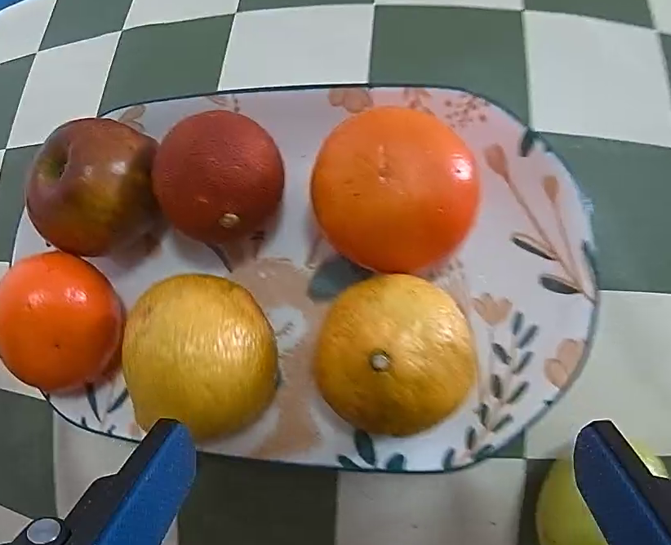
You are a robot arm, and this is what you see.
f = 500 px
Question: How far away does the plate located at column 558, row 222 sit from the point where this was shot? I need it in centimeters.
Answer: 18.6

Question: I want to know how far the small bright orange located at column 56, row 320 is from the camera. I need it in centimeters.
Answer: 18.0

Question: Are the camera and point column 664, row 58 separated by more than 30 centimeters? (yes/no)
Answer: no

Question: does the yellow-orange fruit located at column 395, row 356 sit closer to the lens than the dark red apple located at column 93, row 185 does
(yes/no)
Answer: yes

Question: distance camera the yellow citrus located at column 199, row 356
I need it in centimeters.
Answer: 16.9

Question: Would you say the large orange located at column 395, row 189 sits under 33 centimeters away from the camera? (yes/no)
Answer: yes

